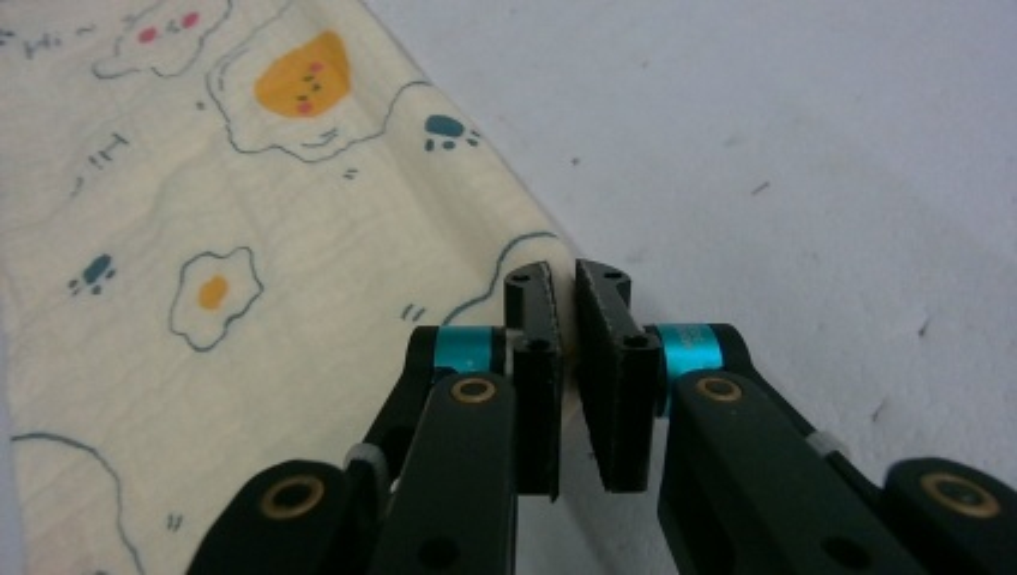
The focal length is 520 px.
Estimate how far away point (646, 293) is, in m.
0.11
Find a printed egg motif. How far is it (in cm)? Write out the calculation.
Location: (221, 288)
Endpoints: (175, 333), (250, 249)
Size in the image = √((250 - 175)² + (333 - 249)²) = 113 px
Actual size ≈ 3.0 cm
Distance from the camera = focal length · actual size / size in the image = 520 · 3.0 / 113 = 13.8 cm
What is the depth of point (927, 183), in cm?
10.8
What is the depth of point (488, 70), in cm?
15.5
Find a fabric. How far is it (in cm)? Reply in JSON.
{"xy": [267, 209], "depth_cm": 15.4}
